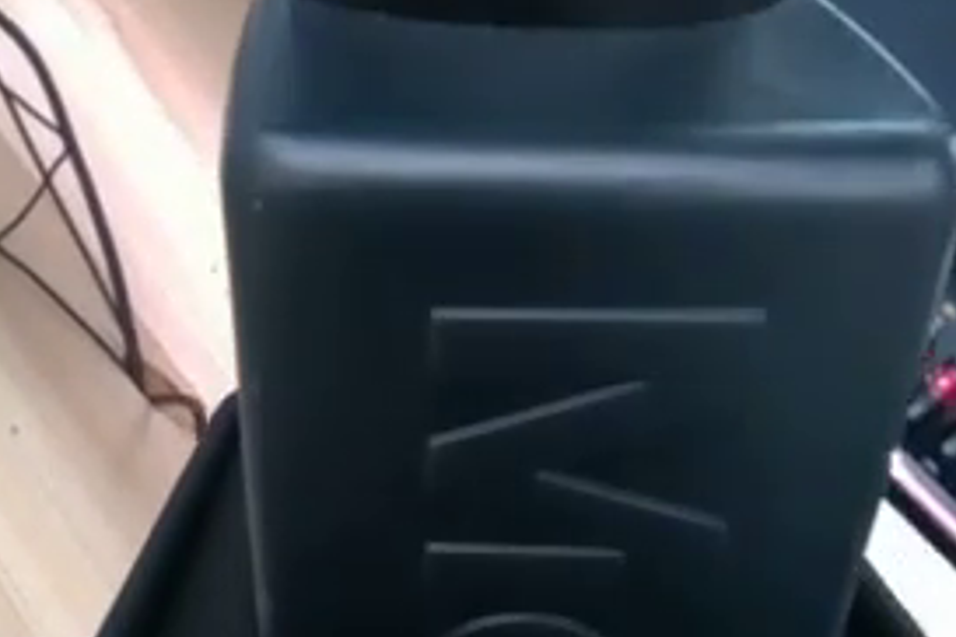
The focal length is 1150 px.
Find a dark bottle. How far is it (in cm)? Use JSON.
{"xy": [600, 176], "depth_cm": 5.4}
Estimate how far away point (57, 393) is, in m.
0.409
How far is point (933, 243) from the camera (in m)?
0.055
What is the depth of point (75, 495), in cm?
36.0
